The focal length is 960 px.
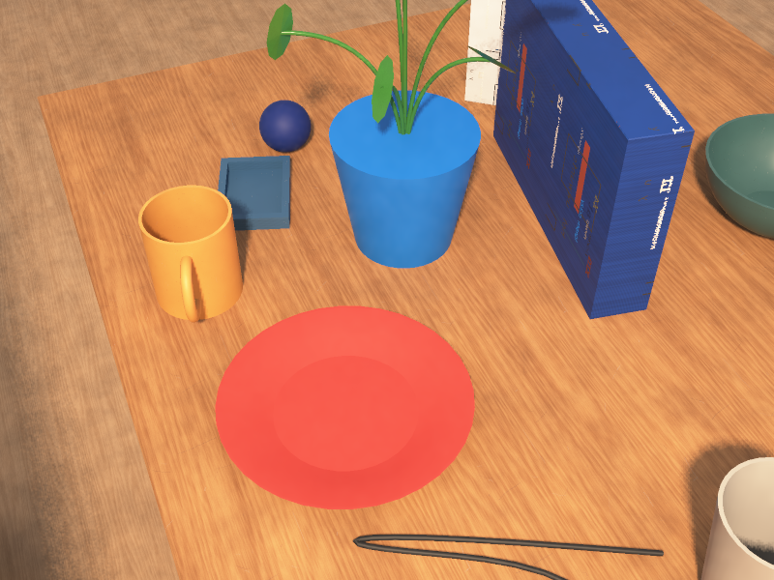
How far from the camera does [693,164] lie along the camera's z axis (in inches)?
41.21

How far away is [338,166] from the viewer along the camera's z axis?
0.871m

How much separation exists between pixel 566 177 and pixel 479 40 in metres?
0.270

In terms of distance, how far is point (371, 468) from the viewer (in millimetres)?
759

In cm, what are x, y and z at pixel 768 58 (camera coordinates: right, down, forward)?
(47.9, -29.1, 120.2)

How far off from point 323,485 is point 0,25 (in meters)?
2.542

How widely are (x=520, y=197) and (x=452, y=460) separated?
0.360m

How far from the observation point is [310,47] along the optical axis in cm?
122.2

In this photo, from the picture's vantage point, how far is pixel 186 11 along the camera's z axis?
2.894 metres

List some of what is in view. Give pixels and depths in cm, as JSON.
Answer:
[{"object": "plate", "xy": [344, 407], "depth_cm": 80.3}]

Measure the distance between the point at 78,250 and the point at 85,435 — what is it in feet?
1.714

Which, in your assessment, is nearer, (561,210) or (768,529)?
(768,529)

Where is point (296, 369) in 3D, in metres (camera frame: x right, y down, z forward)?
(-0.079, 0.069, 0.832)

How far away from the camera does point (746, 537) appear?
0.685 m

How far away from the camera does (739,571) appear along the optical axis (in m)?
0.607

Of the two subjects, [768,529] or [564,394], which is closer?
[768,529]

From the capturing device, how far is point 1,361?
189.8 cm

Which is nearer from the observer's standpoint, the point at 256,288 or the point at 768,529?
the point at 768,529
